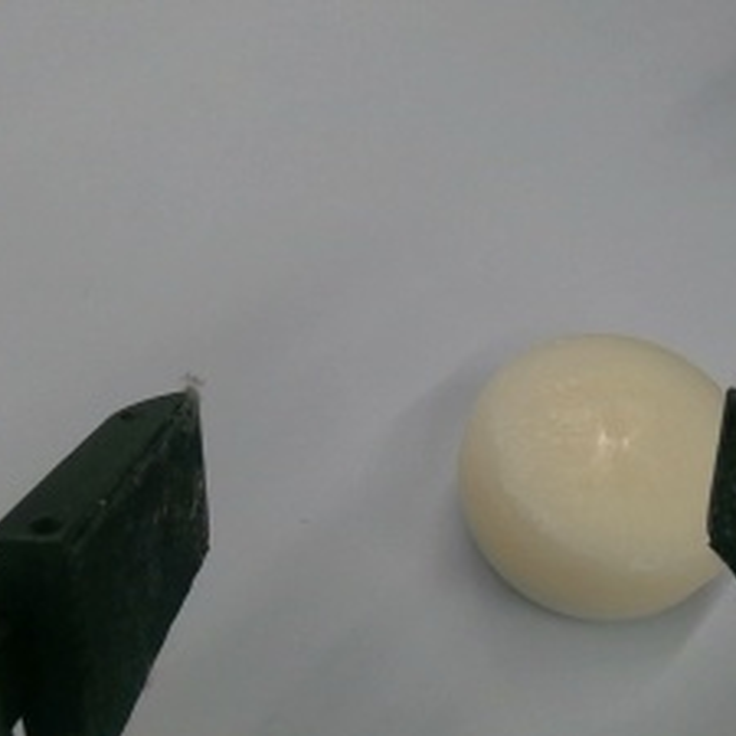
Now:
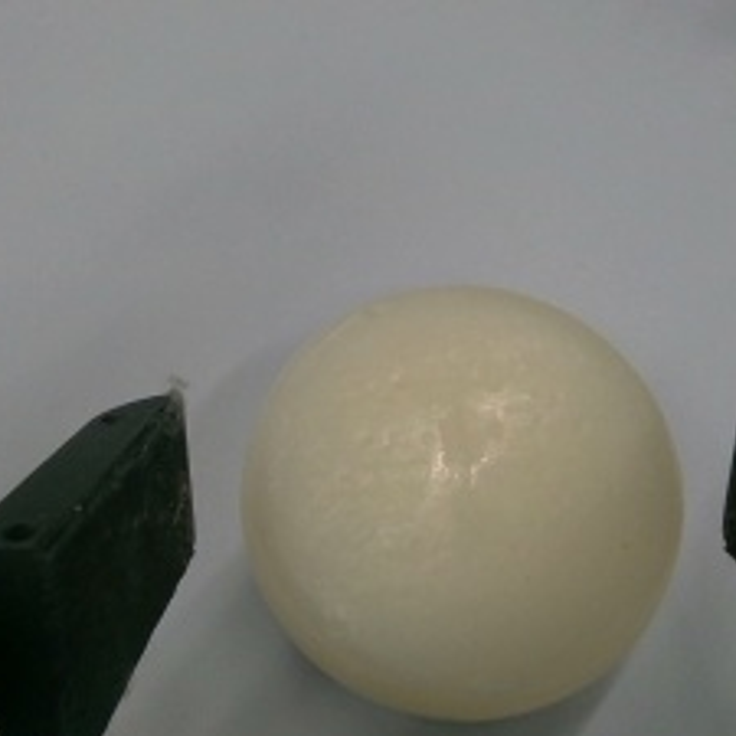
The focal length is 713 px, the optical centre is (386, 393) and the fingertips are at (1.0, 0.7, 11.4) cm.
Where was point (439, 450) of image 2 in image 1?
[602, 427]
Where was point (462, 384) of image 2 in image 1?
[615, 389]
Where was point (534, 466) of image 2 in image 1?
[664, 440]
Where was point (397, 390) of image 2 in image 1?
[573, 391]
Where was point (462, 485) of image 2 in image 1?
[618, 450]
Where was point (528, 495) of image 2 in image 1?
[661, 457]
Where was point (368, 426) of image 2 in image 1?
[556, 411]
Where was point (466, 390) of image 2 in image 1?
[617, 393]
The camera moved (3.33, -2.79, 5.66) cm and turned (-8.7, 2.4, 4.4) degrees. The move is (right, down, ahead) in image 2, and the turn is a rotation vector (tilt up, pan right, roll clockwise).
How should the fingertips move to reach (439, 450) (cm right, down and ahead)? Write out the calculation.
In image 1: (602, 427)
Lens distortion: small
With the camera's turn undone = (602, 427) rotated by (8.7, -2.4, -4.4) degrees = (569, 303)
Disparity in y = 303 - 450 = -147 px
Pixels from centre = 303 - 393 = -90 px
Depth = (focal length · move down - pixels from centre · move ahead) / disparity = (713 · (-2.79) - (-90) · 5.66) / (-147) = (-1989.27 - (-509.4)) / (-147) = -1479.87 / (-147) = 10.1 cm
Right of the camera = (x - centre x) · depth / focal length = (439 - 386) · 10.1 / 713 = 0.8 cm
Down from the camera = (y - centre y) · depth / focal length = (450 - 393) · 10.1 / 713 = 0.8 cm
From the fingertips = (right, down, depth) - fingertips = (0.8, 0.8, 10.1) - (1.0, 0.7, 11.4) = (-0.2, 0.1, -1.3) cm
Would the fingertips close on that exact spot? yes
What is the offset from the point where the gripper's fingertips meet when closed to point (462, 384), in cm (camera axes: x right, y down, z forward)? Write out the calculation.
In image 1: (615, 389)
Lens distortion: small
With the camera's turn undone = (615, 389) rotated by (8.7, -2.4, -4.4) degrees = (580, 264)
Disparity in y = 264 - 384 = -120 px
Pixels from centre = 264 - 393 = -129 px
Depth = (focal length · move down - pixels from centre · move ahead) / disparity = (713 · (-2.79) - (-129) · 5.66) / (-120) = (-1989.27 - (-730.14)) / (-120) = -1259.13 / (-120) = 10.5 cm
Right of the camera = (x - centre x) · depth / focal length = (462 - 386) · 10.5 / 713 = 1.1 cm
Down from the camera = (y - centre y) · depth / focal length = (384 - 393) · 10.5 / 713 = -0.1 cm
From the fingertips = (right, down, depth) - fingertips = (1.1, -0.1, 10.5) - (1.0, 0.7, 11.4) = (0.1, -0.8, -0.9) cm
Would the fingertips close on that exact spot? maybe
